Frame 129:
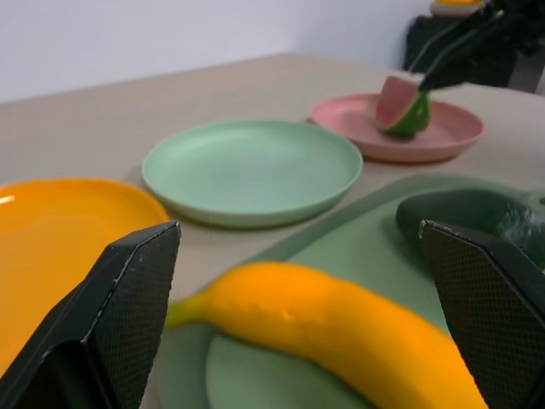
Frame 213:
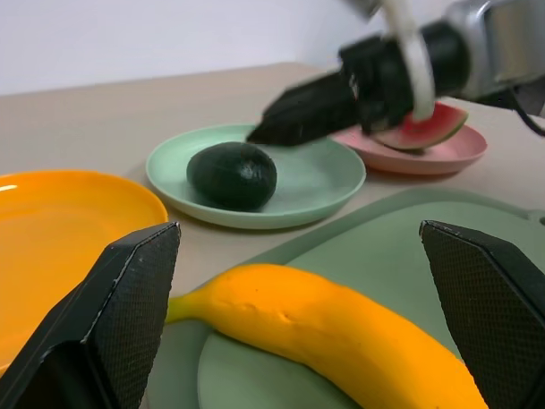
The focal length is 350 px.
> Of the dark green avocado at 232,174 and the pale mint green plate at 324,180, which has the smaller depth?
Looks like the dark green avocado.
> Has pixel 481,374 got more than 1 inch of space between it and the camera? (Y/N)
Y.
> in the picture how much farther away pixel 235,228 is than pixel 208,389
Close to 4 inches.
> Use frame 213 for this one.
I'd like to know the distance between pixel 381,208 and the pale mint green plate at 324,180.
Approximately 2 inches.
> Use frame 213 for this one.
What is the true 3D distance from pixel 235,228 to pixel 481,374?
Best guess: 8 inches.
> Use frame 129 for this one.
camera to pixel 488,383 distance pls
Somewhere near 3 inches.
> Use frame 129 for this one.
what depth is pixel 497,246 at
It's about 3 inches away.
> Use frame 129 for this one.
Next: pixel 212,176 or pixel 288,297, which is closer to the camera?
Going with pixel 288,297.
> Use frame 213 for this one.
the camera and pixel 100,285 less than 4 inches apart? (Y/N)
Y.
